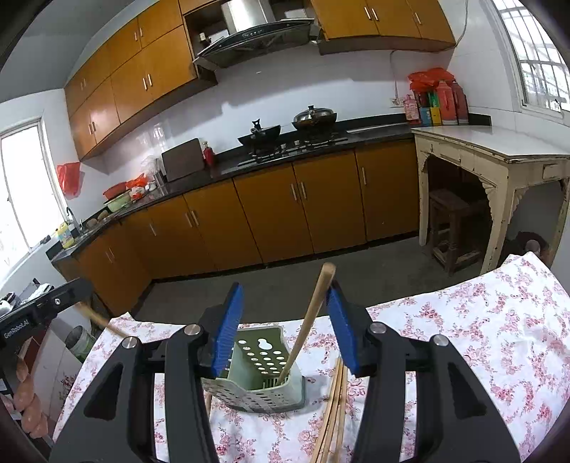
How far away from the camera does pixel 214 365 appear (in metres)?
0.067

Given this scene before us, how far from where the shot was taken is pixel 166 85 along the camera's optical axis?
1.174 meters

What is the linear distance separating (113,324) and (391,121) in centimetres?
214.1

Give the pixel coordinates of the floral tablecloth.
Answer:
(481, 338)

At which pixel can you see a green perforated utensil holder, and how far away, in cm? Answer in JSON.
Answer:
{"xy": [264, 370], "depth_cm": 26.6}

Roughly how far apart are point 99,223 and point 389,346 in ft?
7.700

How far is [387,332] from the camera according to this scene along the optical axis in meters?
0.074

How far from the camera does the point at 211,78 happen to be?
1.377m

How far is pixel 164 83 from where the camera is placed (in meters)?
1.162

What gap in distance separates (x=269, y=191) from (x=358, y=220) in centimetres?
61.3

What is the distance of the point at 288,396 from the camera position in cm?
21.3

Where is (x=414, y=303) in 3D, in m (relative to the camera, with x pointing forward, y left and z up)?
(0.339, -0.238, -0.132)

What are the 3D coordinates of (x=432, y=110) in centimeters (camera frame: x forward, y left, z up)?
(125.6, -117.5, 95.8)

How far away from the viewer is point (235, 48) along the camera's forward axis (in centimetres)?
107.6

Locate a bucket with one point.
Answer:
[80, 342]

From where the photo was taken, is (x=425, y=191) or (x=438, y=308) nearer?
(x=438, y=308)

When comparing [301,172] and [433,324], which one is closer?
[433,324]

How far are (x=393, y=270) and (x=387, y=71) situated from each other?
5.250 ft

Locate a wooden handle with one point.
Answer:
(310, 321)

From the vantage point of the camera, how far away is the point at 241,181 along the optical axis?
4.315 feet

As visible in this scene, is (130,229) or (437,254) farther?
(130,229)
